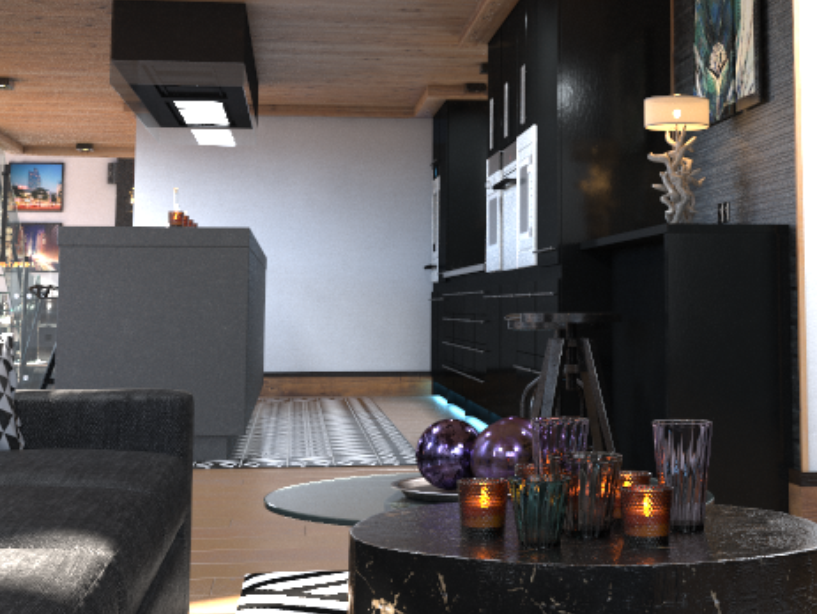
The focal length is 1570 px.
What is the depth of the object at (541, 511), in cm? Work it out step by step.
Opposite edges: (535, 474), (535, 549)
Real size ≈ 11.0 cm
Apparent size = 549 − 474 = 75 px
Depth = focal length × real size ÷ apparent size = 1570 × 11.0 ÷ 75 = 230.3 cm
